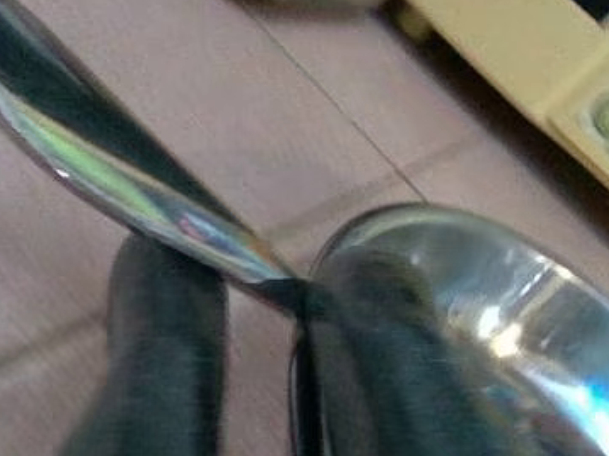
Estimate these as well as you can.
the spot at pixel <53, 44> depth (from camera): 9.3 centimetres
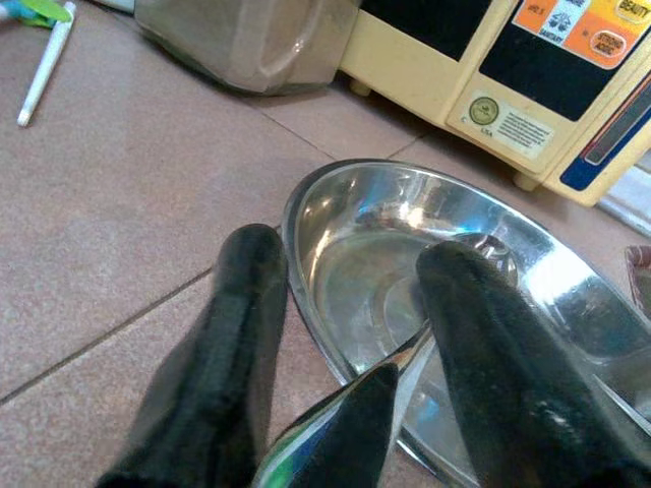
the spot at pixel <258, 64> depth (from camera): 23.5 centimetres
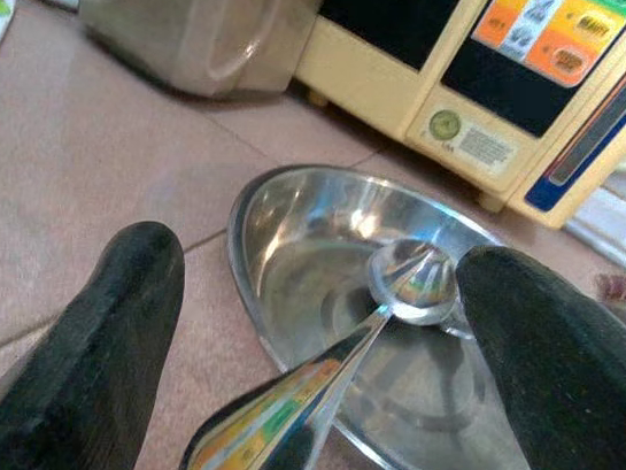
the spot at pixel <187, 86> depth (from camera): 25.7 centimetres
